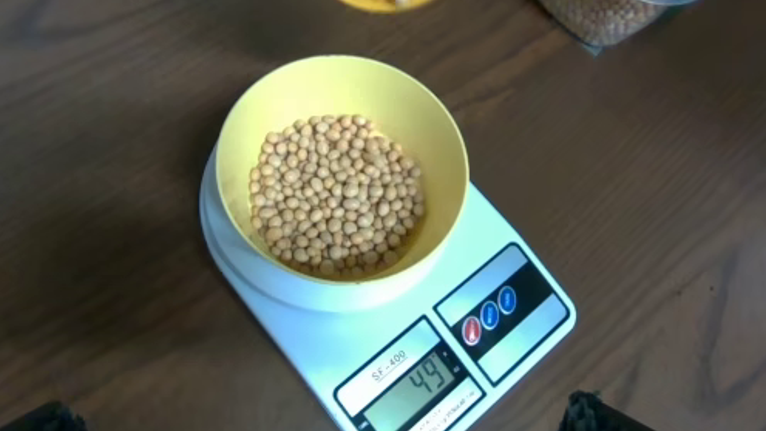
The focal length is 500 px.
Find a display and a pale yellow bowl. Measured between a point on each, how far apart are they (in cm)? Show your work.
Display: at (430, 377), depth ≈ 27.1 cm
Pale yellow bowl: at (323, 85), depth ≈ 26.7 cm
Gap across the image ≈ 16.6 cm
Depth gap = 27.1 - 26.7 = 0.4 cm
Straight-line distance = √(gap across the image² + depth gap²) = √(16.6² + 0.4²) = 16.6 cm
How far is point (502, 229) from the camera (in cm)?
30.0
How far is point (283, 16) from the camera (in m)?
0.365
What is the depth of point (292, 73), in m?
0.254
